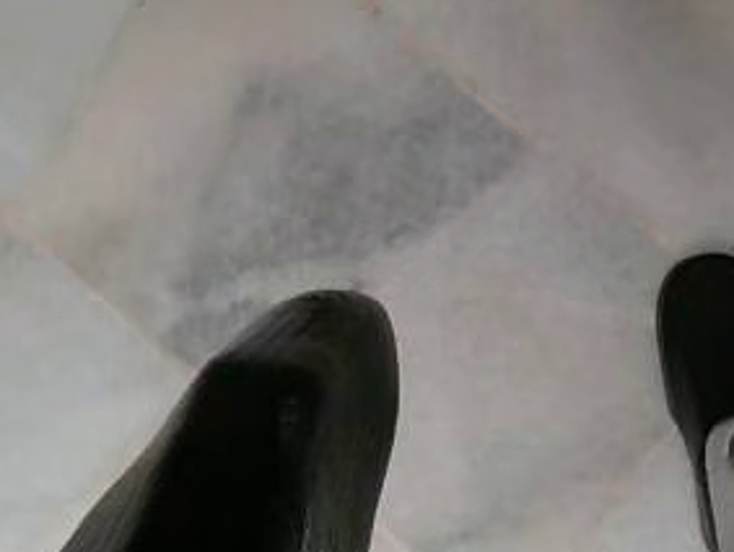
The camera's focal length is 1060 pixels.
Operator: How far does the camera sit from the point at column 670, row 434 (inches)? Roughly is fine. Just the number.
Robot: 25
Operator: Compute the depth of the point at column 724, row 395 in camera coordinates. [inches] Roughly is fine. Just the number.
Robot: 23
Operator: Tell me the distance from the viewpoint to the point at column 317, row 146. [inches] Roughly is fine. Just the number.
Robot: 27
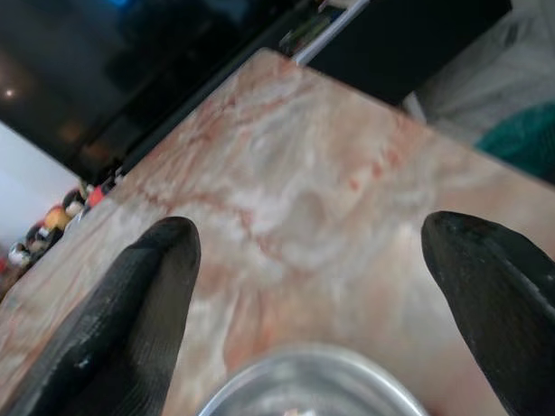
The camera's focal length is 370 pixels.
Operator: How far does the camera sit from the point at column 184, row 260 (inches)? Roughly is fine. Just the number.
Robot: 4
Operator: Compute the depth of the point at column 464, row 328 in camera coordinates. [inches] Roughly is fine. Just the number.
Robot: 3
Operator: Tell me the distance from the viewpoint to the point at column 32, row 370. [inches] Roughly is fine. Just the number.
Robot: 2
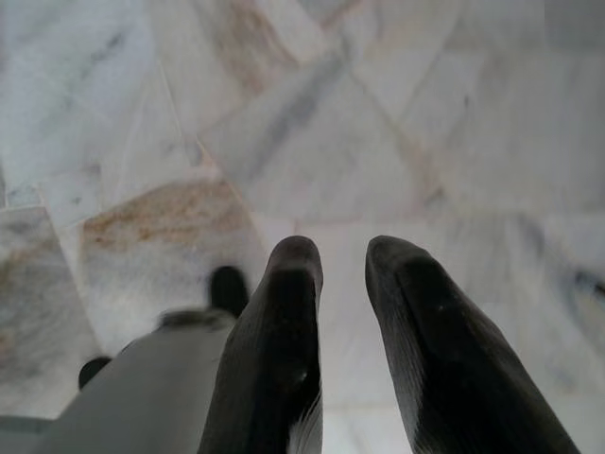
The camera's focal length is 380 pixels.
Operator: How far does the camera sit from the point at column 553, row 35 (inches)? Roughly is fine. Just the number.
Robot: 35
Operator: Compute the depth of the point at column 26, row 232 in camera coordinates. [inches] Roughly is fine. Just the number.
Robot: 26
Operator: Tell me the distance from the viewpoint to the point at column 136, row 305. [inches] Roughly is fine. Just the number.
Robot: 26
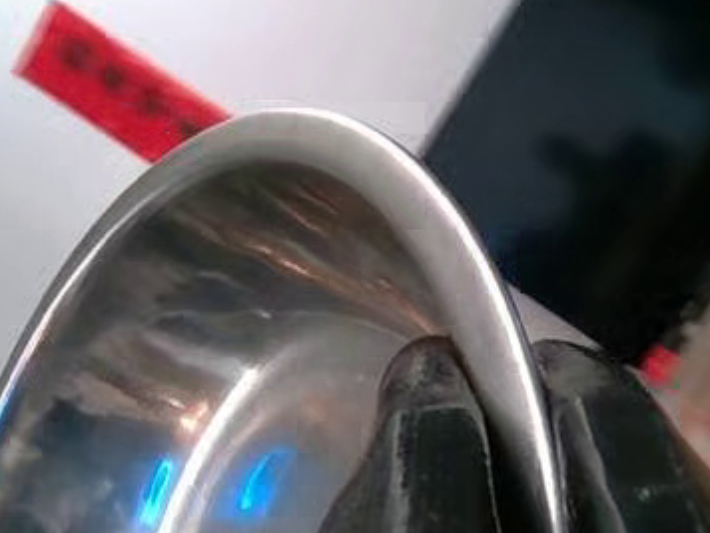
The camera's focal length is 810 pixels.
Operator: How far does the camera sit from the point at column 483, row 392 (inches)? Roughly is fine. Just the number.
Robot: 3
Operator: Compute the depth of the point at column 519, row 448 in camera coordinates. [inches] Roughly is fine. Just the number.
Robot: 3
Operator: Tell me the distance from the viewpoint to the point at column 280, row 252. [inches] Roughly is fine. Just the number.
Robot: 6
